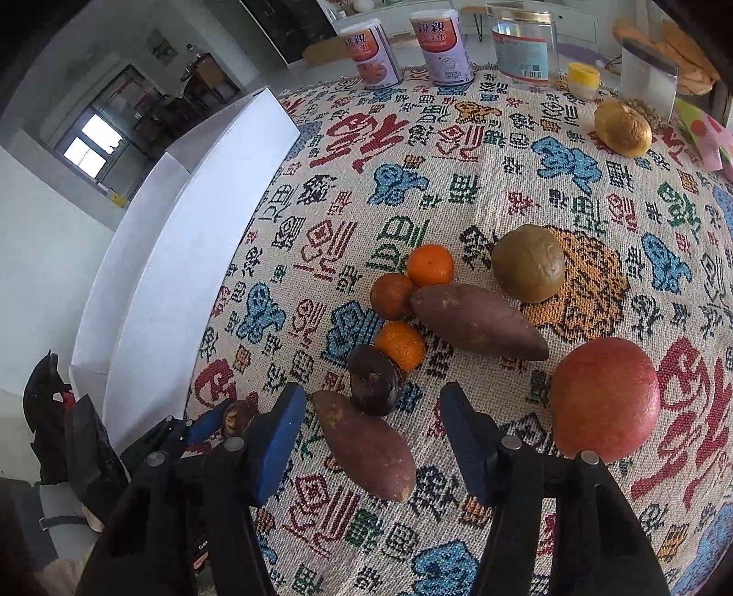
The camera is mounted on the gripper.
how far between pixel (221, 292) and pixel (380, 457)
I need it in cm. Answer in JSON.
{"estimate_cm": 25.5}

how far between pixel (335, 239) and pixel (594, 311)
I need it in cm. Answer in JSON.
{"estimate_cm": 22.2}

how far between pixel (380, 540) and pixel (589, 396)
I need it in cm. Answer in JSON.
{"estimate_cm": 15.8}

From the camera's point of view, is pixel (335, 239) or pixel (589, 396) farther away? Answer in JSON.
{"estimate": "pixel (335, 239)"}

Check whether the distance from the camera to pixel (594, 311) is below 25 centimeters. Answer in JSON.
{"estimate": true}

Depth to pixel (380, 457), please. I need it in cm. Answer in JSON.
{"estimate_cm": 13.7}

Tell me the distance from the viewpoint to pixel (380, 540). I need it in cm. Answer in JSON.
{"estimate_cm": 14.8}

